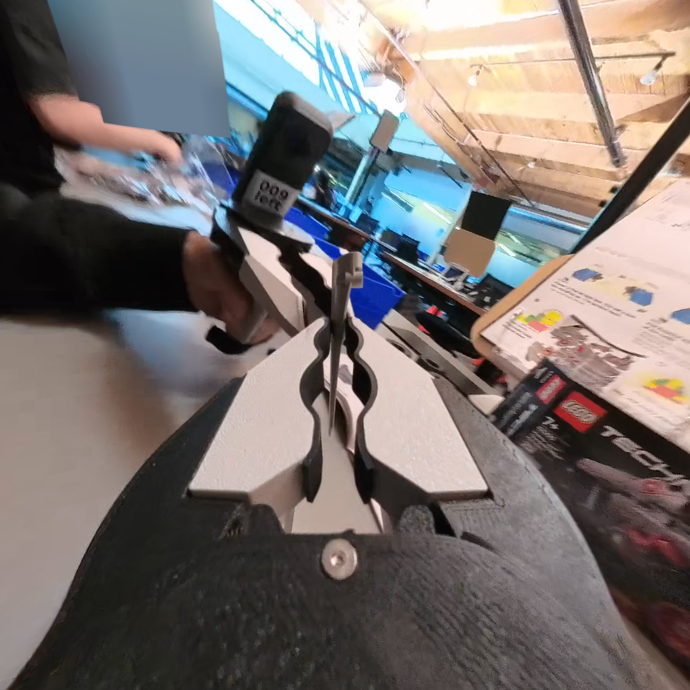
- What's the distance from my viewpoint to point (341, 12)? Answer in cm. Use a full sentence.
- Along the camera's viewing axis, point (341, 12) is 414.1 centimeters out.
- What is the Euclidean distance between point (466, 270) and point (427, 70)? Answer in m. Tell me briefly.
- Straight-line distance, point (466, 270) to point (427, 70): 4.638 meters.
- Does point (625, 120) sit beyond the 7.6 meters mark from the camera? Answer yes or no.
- no
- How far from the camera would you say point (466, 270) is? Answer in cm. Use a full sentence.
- Point (466, 270) lies at roughly 206.5 centimeters from the camera.
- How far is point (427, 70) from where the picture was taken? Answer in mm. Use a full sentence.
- Measured from the camera, point (427, 70) is 4778 millimeters away.
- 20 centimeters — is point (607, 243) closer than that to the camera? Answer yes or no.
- no
